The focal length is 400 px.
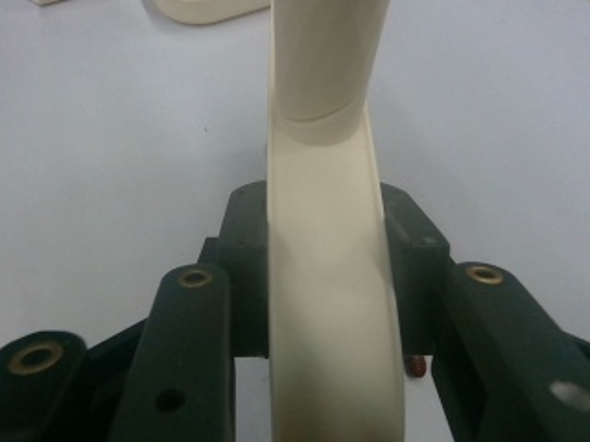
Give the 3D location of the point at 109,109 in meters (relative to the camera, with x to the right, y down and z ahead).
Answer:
(-0.105, -0.064, 0.225)

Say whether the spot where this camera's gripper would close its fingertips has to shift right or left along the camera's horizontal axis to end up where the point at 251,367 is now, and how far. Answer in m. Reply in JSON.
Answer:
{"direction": "left", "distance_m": 0.023}

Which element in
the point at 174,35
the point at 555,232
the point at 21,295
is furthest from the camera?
the point at 174,35

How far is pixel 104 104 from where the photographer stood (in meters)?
0.227

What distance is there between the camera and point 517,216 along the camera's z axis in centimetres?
19.5

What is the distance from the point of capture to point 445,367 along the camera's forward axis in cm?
7.5

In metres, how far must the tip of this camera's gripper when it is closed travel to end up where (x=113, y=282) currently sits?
0.106

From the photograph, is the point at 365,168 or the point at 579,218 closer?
the point at 365,168

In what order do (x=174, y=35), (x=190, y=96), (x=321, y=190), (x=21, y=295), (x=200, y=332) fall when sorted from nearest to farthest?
(x=200, y=332) → (x=321, y=190) → (x=21, y=295) → (x=190, y=96) → (x=174, y=35)

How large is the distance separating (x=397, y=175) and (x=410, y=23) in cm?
13.2

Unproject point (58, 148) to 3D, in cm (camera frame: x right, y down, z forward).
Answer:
(-12.6, -3.9, 21.0)

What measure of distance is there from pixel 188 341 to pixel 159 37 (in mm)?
254

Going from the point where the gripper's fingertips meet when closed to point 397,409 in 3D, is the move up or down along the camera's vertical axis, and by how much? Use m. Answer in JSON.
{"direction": "down", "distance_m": 0.027}

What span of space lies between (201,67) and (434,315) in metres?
0.217

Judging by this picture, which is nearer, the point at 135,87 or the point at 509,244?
the point at 509,244

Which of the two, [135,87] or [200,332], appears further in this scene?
[135,87]

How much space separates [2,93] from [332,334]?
25.6 centimetres

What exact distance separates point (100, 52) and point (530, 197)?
0.864 feet

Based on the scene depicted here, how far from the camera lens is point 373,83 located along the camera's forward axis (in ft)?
0.787

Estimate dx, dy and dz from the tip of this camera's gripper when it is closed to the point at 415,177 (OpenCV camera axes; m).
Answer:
(0.055, -0.029, 0.093)

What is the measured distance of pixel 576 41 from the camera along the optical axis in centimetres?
26.6

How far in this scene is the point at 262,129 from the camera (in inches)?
8.64

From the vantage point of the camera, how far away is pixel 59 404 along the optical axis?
0.051 m

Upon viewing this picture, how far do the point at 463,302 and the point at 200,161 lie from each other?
0.166 metres

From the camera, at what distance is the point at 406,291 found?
7.9 cm

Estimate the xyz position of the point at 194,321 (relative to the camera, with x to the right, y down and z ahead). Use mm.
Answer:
(-16, 16, 62)

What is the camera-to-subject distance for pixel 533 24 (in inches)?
10.78
